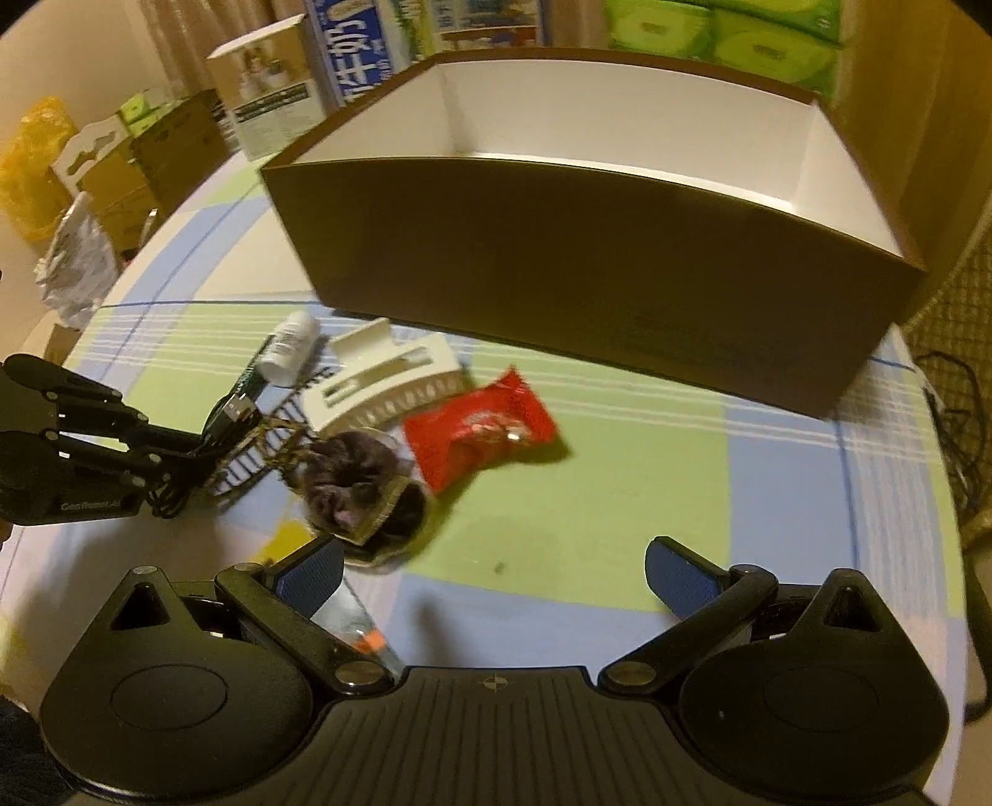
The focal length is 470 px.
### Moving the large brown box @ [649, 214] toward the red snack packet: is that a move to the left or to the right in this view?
left

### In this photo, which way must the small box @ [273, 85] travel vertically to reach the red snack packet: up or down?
down

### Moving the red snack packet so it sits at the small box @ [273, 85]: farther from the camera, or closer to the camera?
farther

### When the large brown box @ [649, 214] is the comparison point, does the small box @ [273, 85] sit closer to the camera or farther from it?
farther

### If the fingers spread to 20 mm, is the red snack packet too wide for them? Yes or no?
yes

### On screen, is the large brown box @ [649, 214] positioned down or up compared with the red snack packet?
up

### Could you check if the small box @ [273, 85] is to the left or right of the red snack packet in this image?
left

